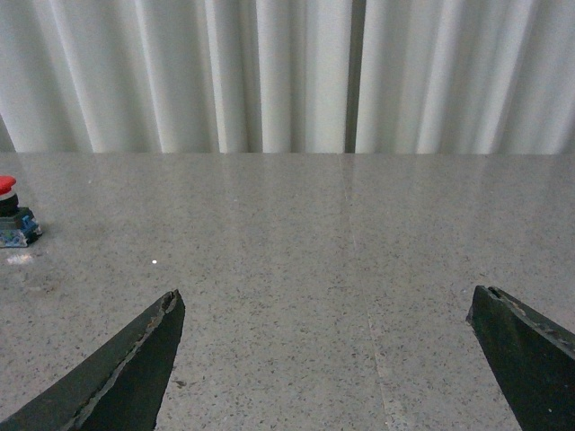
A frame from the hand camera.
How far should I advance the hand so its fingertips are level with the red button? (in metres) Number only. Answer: 0.273
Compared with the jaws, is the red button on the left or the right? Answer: left
